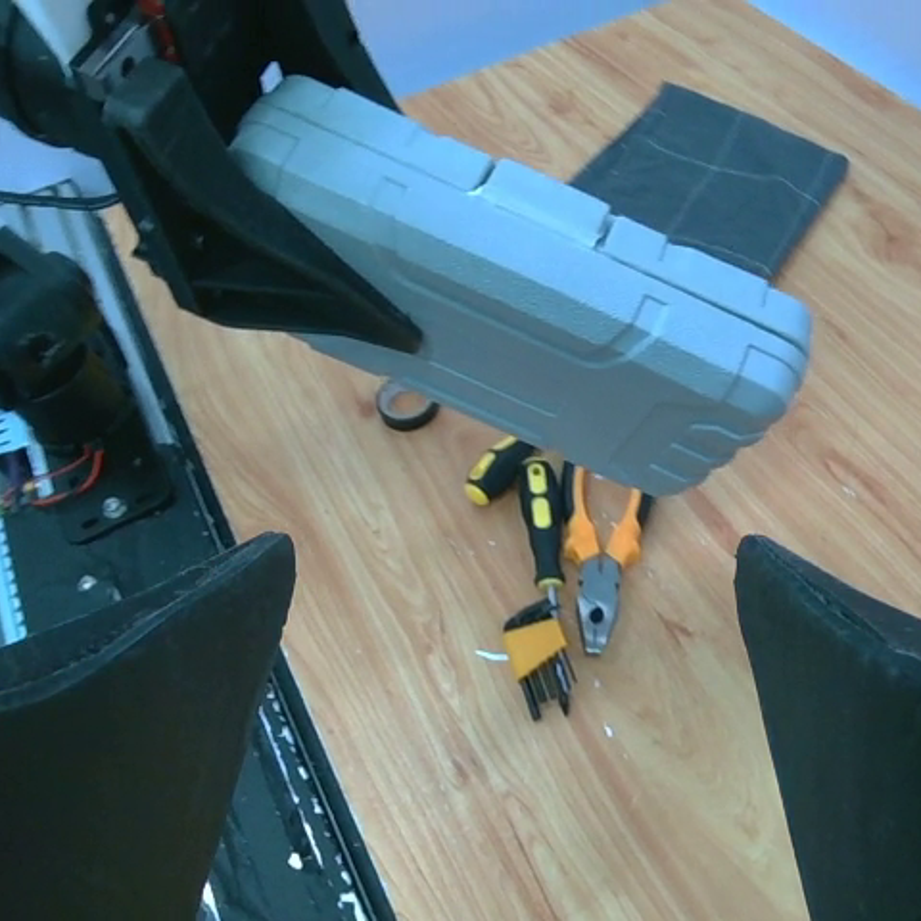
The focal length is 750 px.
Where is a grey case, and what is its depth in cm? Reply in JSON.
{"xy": [607, 344], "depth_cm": 23.3}
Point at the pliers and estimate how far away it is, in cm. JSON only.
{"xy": [601, 566], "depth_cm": 44.1}
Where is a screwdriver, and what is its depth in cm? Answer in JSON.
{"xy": [499, 465], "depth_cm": 47.3}
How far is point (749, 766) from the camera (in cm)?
39.0
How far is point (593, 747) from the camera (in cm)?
39.9
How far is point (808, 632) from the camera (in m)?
0.11
